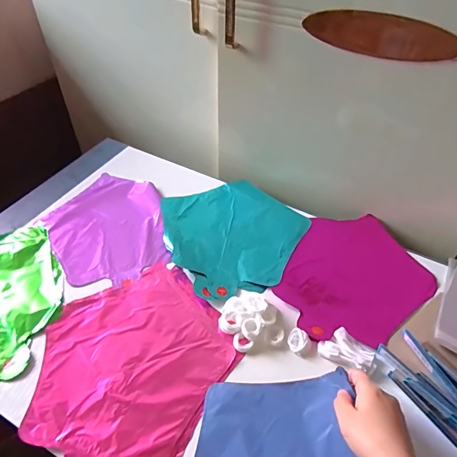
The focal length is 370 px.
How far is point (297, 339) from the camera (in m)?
0.472
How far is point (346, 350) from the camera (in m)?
0.460
